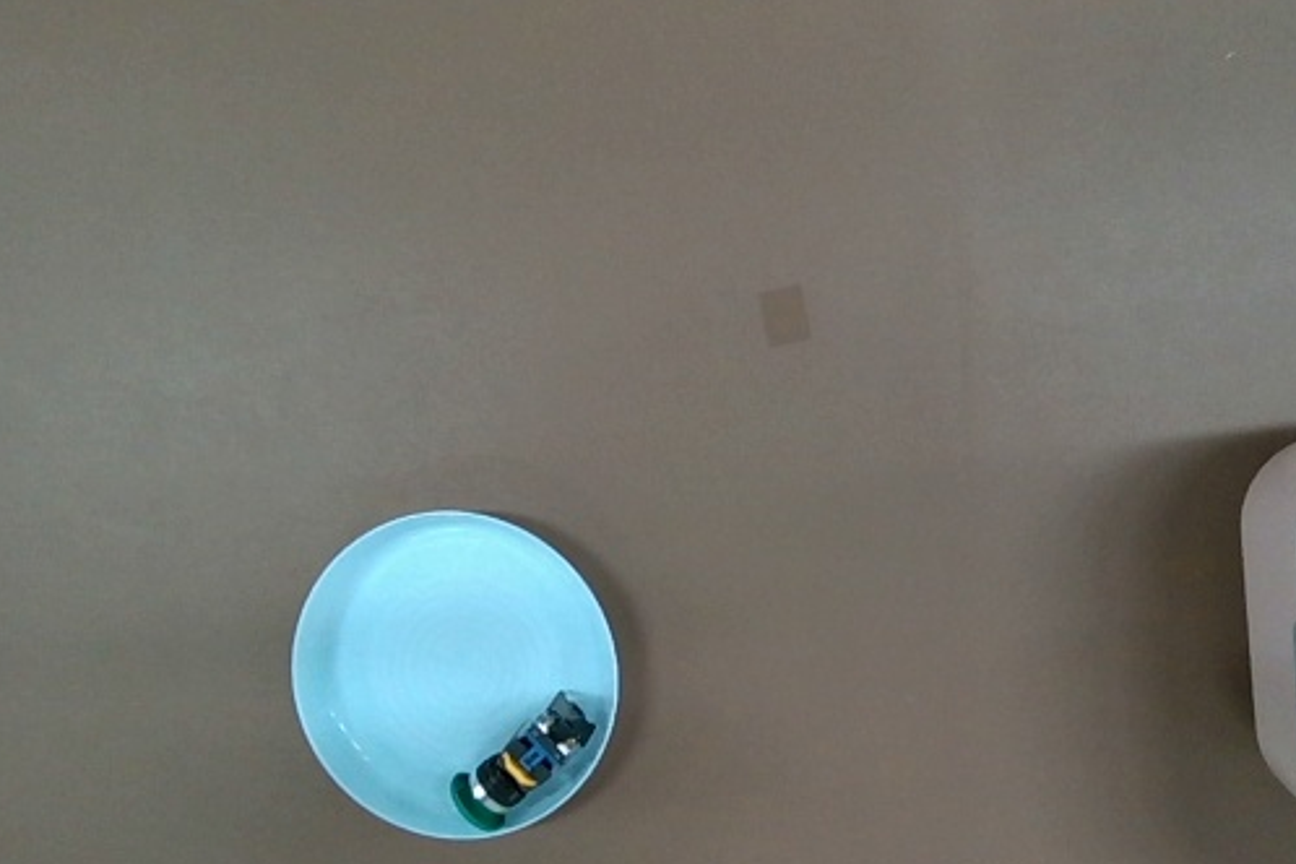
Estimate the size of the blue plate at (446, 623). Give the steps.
True size ≈ 18.8 cm
Edge pixels: (292, 676), (618, 676)
Size in pixels = 618 − 292 = 326 px
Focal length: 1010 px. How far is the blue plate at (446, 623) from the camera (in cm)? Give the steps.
Depth = focal length × true size ÷ size in pixels = 1010 × 18.8 ÷ 326 = 58.2 cm
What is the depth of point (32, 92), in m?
0.566
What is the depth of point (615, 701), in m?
0.547
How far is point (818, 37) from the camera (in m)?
0.530
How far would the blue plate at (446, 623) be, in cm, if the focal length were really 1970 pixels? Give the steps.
Depth = focal length × true size ÷ size in pixels = 1970 × 18.8 ÷ 326 = 113.6 cm
